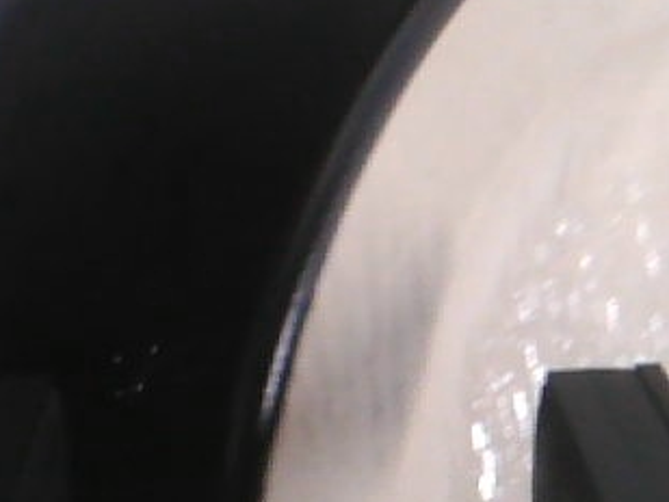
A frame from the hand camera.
Input: How far is the spot at (639, 433) from where the picture was taken in cm? Number only.
Output: 9.5
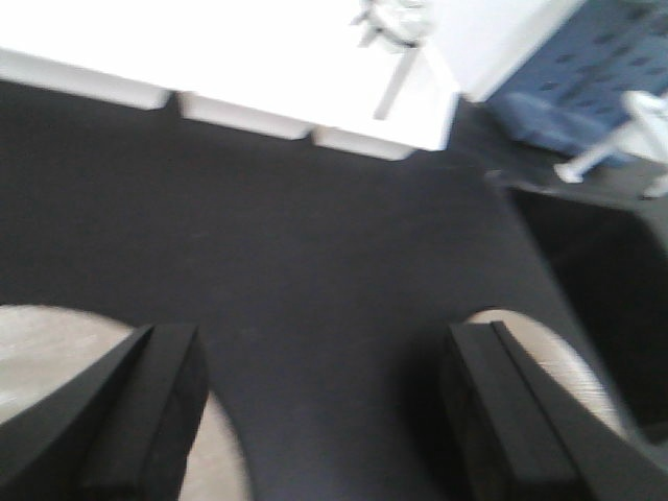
Input: How far is the spot at (433, 296) from where the picture was taken in cm? Number only.
Output: 56.3
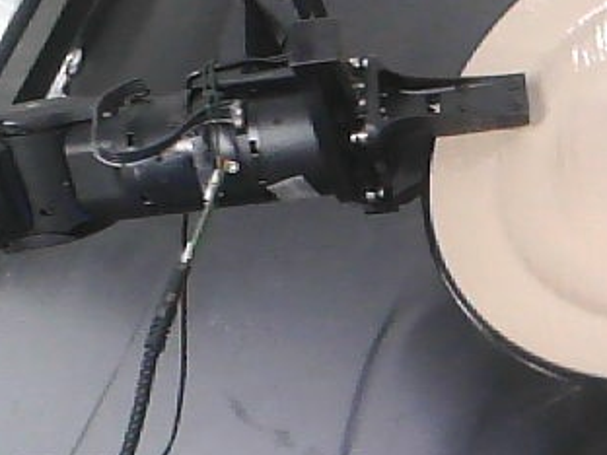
Input: How far is the spot at (384, 226) from where the picture was taken in cm? Number only.
Output: 55.9
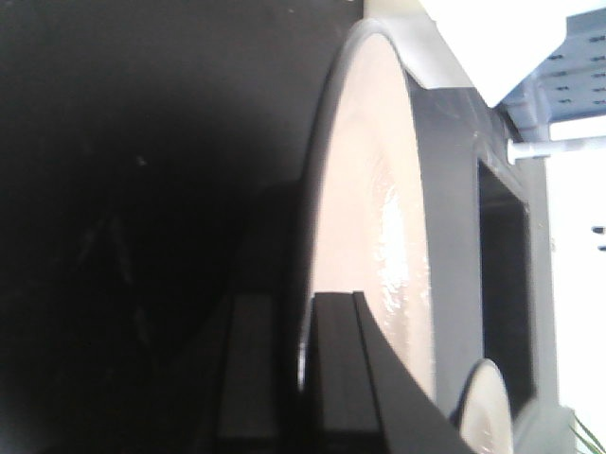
Input: How far is the spot at (412, 318) from where the picture was taken in cm? Number only.
Output: 26.1
